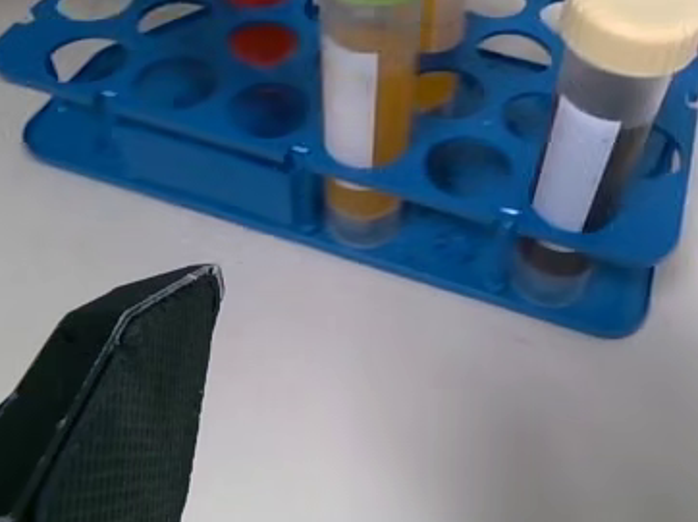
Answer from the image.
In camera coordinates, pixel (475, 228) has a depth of 27.8 cm.
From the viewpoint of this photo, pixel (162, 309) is 8.4 cm away.
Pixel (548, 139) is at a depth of 21.3 cm.
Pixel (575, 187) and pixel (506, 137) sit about 4.4 cm from each other.
